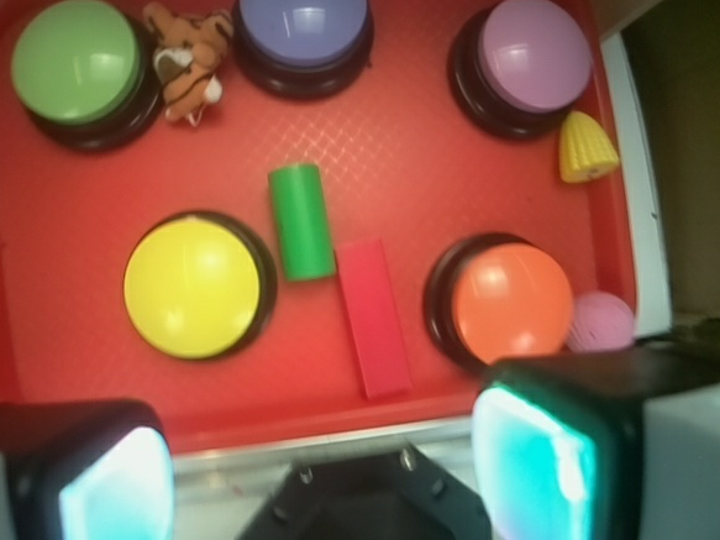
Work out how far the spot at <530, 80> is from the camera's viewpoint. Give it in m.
0.241 metres
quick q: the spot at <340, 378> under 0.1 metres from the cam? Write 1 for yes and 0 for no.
0
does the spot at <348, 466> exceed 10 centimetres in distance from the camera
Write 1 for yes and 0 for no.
1
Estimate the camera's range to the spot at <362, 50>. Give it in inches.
9.4 inches
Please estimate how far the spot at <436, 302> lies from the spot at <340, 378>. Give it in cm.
7.4 centimetres
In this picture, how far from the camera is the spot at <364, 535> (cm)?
21.8 centimetres
